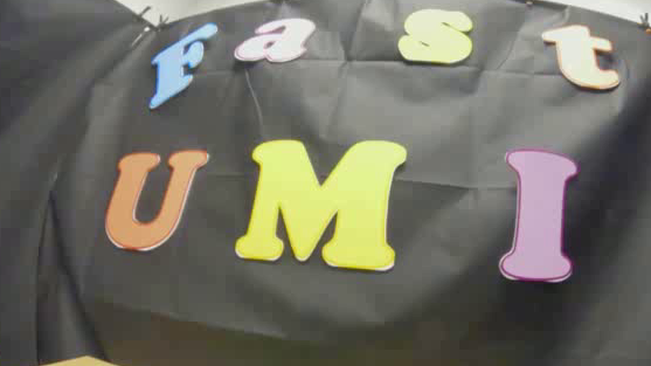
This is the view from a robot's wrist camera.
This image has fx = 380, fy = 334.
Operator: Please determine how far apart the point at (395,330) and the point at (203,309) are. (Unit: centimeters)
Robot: approximately 43.0 centimeters
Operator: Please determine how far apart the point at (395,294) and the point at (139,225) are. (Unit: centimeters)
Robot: approximately 68.8 centimeters
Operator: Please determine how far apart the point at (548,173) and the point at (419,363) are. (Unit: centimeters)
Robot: approximately 52.4 centimeters
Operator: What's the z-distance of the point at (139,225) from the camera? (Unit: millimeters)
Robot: approximately 907 millimeters
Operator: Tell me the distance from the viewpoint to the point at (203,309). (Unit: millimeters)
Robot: approximately 768 millimeters
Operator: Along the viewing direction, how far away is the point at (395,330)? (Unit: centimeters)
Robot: approximately 66.8 centimeters
